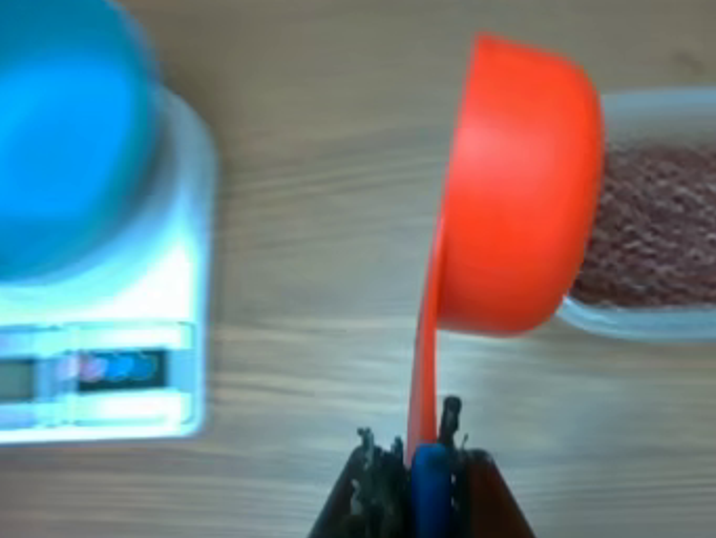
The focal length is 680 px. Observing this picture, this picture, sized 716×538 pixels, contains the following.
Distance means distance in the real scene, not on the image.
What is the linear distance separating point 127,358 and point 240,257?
84 millimetres

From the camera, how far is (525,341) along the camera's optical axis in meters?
0.379

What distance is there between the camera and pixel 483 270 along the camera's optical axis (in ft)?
0.381

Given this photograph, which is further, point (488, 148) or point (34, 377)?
point (34, 377)

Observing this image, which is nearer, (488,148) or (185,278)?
(488,148)

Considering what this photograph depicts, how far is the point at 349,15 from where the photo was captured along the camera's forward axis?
0.456m

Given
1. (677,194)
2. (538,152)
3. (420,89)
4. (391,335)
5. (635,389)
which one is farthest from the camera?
(420,89)

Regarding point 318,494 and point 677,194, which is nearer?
point 677,194

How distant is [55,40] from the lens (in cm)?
40.7

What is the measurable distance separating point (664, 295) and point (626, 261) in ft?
0.081

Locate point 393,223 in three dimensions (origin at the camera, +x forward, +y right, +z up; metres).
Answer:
(0.412, 0.023, 0.027)

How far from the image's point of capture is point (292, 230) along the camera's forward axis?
424 mm

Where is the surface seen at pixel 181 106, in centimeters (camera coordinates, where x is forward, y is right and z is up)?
(42.7, -10.6, 10.0)

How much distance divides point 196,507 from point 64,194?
19.5cm

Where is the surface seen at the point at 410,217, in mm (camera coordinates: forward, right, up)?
(412, 33, 31)

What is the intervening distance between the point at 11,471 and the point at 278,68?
0.289 meters

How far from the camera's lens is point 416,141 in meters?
0.423

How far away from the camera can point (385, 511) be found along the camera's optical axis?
0.074m

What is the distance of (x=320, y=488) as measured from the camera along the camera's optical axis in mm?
383

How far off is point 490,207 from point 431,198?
30.2 cm

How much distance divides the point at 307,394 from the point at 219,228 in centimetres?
11.7

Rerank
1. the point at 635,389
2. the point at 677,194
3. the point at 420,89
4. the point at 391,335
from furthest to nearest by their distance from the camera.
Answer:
the point at 420,89
the point at 391,335
the point at 635,389
the point at 677,194

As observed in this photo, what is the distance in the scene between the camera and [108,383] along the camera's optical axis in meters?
0.402
